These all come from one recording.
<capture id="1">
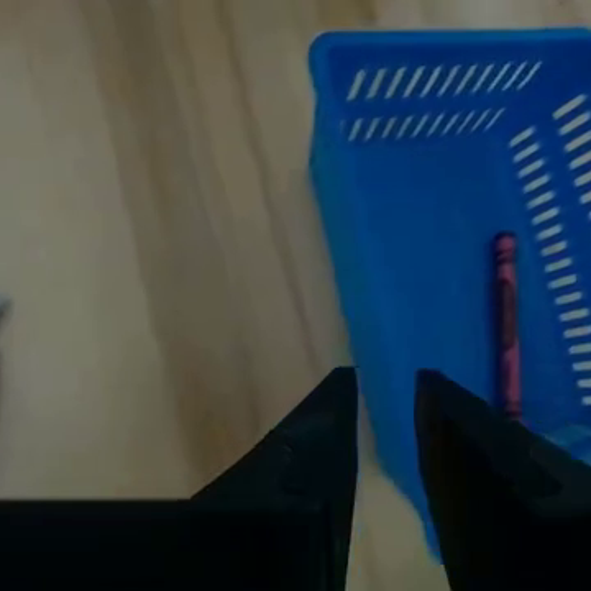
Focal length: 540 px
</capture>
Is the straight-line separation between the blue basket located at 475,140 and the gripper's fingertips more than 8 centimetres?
yes
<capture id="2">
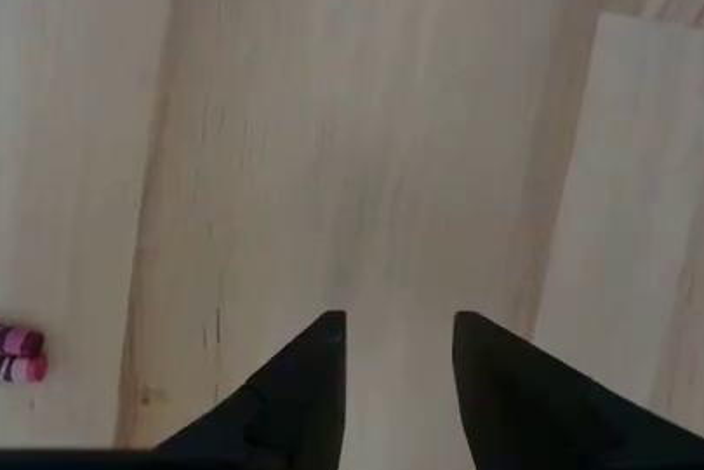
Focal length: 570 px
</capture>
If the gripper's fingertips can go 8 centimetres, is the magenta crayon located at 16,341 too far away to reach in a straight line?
yes
